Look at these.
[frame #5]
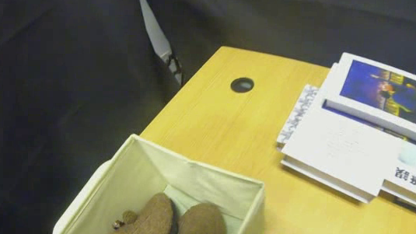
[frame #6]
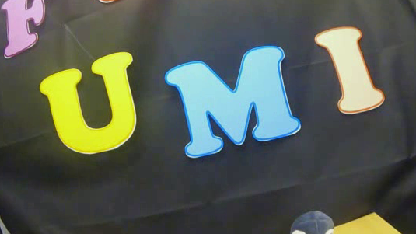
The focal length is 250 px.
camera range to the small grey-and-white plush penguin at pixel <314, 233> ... 440mm.
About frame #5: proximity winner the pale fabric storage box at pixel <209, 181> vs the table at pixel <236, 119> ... The pale fabric storage box.
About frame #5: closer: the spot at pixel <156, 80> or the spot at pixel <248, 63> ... The spot at pixel <248, 63>.
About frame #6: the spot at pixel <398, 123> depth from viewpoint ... 704mm.
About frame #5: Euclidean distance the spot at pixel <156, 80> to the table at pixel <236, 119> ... 613mm.
